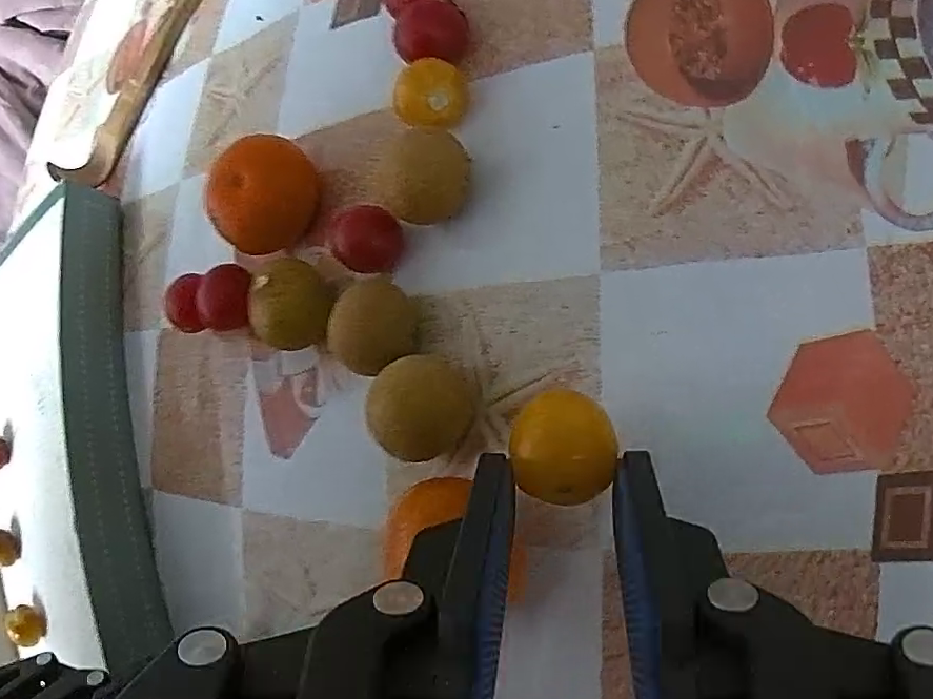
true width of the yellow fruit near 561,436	2.0 cm.
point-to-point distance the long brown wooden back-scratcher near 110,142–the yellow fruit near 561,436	31.4 cm.
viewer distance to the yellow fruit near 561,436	11.7 cm.
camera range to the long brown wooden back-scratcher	28.0 cm.
